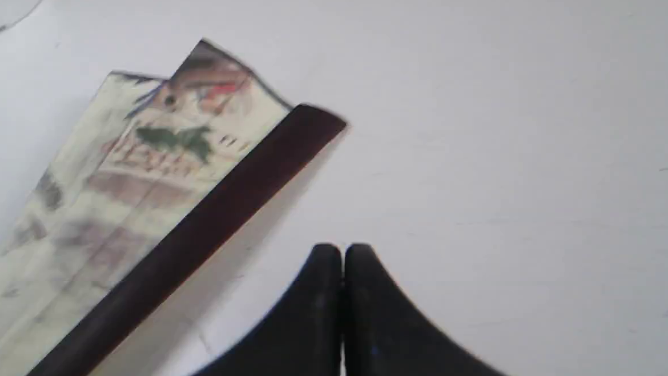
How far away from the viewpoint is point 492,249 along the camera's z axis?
8.41 inches

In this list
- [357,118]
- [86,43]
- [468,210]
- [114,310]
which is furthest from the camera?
[86,43]

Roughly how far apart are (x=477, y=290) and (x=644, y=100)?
153 millimetres

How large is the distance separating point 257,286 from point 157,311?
0.130ft

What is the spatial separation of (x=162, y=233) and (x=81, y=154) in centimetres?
8.4

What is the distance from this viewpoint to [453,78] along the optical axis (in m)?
0.301

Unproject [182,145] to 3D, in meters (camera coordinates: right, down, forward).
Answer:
(-0.077, -0.022, 0.264)

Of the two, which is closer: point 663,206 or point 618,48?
point 663,206

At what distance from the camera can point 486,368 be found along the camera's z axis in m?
0.067

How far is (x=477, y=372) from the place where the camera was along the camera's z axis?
65 millimetres

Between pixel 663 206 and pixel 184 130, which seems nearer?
pixel 663 206

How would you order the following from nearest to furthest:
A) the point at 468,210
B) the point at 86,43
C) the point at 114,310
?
the point at 114,310
the point at 468,210
the point at 86,43

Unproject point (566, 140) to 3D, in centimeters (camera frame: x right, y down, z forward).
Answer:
(11.5, -2.3, 25.4)

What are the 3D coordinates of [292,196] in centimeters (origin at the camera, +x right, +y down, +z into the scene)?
(-2.0, 0.4, 24.5)

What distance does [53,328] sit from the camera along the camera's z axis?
18.7cm

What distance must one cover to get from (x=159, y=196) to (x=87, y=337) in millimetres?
71

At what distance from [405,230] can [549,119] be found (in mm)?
106

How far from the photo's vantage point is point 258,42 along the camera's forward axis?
0.352m

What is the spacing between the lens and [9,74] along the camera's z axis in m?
0.357

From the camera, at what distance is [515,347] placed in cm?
18.4

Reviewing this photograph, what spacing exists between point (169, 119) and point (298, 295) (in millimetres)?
215

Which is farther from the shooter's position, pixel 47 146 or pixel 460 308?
pixel 47 146

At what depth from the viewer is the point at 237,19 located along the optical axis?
38.0 cm
